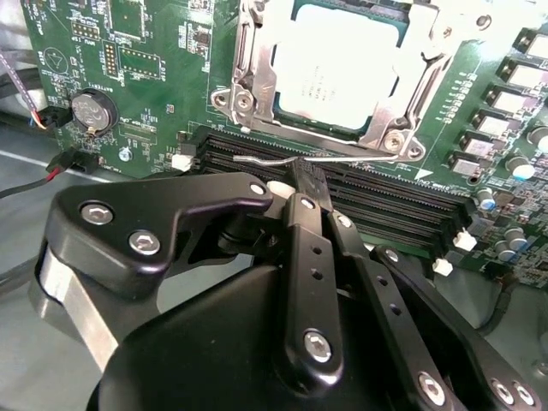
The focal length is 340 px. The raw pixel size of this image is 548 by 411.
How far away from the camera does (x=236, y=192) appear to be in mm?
108

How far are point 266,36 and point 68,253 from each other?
0.107 m

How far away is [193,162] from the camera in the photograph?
0.547 ft

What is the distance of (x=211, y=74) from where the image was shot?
15.4cm

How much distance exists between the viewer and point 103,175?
0.201 meters

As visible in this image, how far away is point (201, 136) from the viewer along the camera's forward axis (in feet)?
0.533

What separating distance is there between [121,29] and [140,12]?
0.044 feet

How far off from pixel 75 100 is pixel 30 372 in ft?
0.406

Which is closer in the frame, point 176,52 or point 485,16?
point 485,16

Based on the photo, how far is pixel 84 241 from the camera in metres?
0.067

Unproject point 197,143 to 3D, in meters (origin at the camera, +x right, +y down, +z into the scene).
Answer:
(-0.035, -0.028, 0.158)

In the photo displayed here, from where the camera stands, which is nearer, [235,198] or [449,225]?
[235,198]

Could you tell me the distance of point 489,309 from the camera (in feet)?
0.586

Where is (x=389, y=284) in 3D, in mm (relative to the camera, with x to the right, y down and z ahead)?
(32, 23, 94)

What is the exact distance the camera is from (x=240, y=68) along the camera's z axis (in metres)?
0.143

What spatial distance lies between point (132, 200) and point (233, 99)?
87mm

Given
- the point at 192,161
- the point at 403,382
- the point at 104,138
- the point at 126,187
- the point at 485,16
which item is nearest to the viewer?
the point at 403,382

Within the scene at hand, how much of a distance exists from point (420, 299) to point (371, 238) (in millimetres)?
90

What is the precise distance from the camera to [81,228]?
0.069 meters

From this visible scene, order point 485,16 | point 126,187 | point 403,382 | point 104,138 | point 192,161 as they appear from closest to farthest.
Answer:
point 403,382, point 126,187, point 485,16, point 192,161, point 104,138

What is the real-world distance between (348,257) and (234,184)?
4.3 cm

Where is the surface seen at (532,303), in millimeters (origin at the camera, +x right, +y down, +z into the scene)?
(145, 56, 188)

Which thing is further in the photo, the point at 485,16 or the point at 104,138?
the point at 104,138
